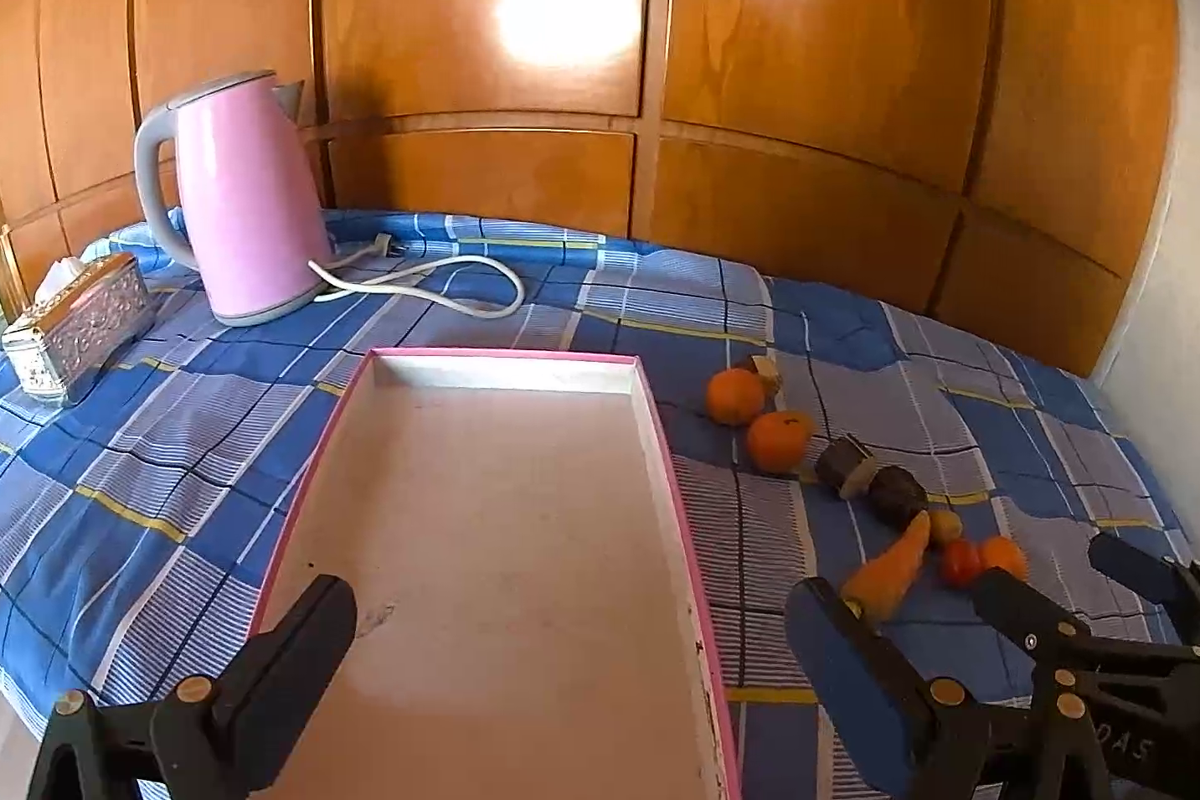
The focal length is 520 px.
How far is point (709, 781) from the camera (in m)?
0.158
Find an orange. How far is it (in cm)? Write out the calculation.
Pixel: (733, 397)
Opposite edges: (735, 368), (735, 425)
Size in pixels = 425 - 368 = 57 px
Physical size ≈ 3.9 cm
Distance from the camera = focal length * physical size / size in pixels = 520 * 3.9 / 57 = 35.6 cm
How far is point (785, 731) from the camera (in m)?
0.181
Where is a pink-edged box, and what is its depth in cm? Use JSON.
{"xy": [520, 714], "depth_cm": 18.6}
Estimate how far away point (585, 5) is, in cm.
38.5
